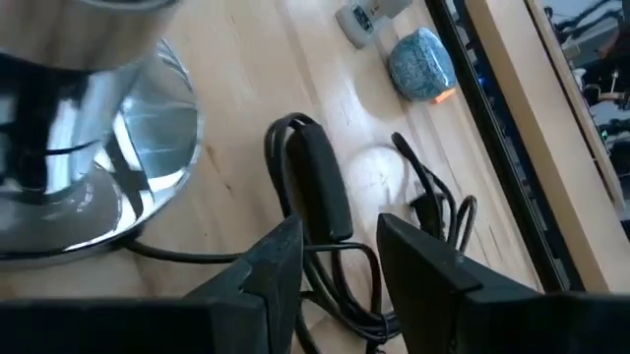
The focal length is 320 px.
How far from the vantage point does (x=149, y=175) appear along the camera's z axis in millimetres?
117

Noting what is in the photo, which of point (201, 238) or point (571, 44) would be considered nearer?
point (201, 238)

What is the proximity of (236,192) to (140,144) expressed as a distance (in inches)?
1.77

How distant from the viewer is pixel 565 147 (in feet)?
1.808

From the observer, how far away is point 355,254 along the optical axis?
186 millimetres

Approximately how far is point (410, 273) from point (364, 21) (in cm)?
23.7

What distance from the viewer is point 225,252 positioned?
13.5cm

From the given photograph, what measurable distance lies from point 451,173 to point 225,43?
0.243 metres

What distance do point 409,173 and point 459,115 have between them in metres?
0.175

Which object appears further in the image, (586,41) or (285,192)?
(586,41)

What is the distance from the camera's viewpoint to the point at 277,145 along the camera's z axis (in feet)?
0.494

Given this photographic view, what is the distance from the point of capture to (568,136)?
627 mm

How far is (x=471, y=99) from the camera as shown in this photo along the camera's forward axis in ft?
1.386

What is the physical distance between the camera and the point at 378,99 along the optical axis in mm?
262

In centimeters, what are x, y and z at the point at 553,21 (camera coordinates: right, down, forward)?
(170.9, -111.3, 226.0)

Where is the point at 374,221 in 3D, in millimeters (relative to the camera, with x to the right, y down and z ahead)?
(40, 29, 209)

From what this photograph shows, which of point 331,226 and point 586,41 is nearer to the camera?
point 331,226
